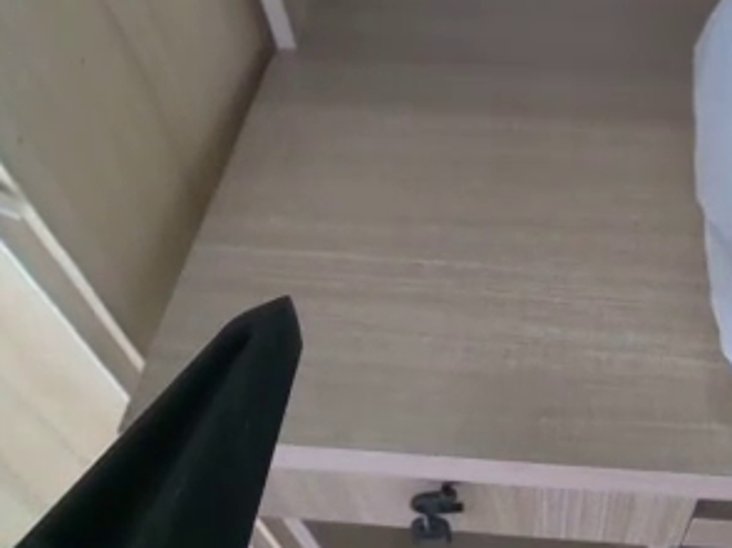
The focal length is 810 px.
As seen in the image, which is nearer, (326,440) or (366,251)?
(326,440)

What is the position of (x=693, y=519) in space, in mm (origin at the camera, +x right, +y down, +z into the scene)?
(197, 148, 457)

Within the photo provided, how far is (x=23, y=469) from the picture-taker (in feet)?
2.319

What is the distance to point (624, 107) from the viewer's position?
55.0 cm

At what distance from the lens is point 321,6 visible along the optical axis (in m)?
0.663

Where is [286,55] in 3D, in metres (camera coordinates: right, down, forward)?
(-0.052, -0.155, 0.627)

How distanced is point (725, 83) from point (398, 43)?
261 mm

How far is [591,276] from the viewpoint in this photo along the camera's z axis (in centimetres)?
46.0

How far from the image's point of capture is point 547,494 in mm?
449

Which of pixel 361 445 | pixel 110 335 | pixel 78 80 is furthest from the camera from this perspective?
pixel 110 335

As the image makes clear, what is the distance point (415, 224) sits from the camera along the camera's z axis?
505mm

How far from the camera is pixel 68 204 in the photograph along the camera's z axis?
0.463m

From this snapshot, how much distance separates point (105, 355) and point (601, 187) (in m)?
0.315

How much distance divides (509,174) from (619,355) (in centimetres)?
15.1

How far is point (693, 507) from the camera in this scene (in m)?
0.441

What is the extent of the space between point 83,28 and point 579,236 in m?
0.285

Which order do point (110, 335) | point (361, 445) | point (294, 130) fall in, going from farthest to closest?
point (294, 130), point (110, 335), point (361, 445)

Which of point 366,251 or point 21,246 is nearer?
point 21,246

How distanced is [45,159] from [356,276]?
164mm

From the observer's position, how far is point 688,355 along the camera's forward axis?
1.366 ft

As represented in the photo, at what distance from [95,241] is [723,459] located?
1.165ft

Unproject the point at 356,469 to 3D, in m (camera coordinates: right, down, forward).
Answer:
(-0.004, 0.102, 0.424)

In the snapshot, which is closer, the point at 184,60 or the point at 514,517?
the point at 514,517
